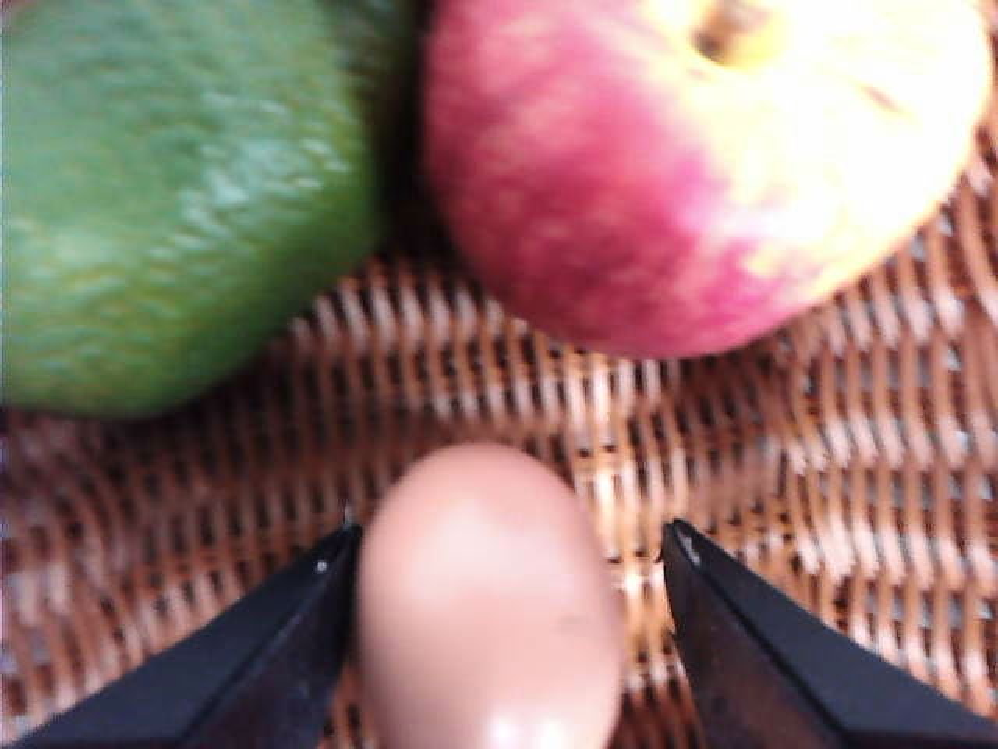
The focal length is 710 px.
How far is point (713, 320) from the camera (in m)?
0.085
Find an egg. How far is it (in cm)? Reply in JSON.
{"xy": [488, 601], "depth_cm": 10.1}
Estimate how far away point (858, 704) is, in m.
0.073
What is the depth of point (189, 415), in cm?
13.3
